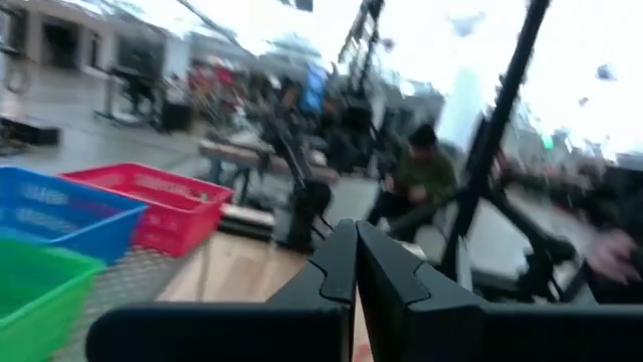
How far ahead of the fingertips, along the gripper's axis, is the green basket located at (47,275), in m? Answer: 0.082
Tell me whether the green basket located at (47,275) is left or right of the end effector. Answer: left
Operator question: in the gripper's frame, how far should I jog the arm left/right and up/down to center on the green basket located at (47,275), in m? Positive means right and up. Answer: (-0.193, -0.074)
